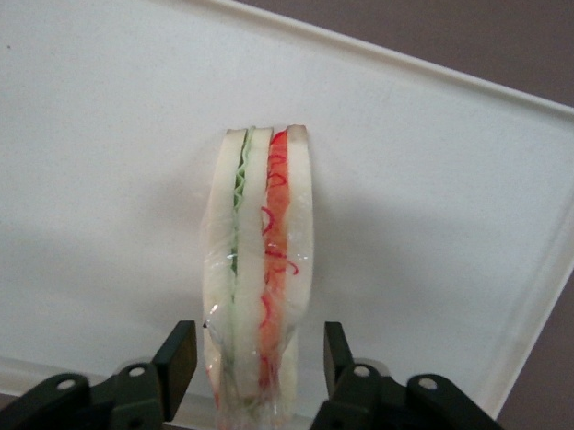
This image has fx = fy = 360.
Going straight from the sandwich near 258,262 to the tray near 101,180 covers 12 cm.
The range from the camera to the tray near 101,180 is 21 cm.
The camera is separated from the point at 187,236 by 22 cm.
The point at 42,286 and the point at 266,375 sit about 17 cm from each other.
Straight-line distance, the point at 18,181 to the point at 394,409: 23 cm.
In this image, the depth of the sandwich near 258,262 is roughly 15 cm.
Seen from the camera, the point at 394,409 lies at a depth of 10 cm.
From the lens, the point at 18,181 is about 21 cm away.
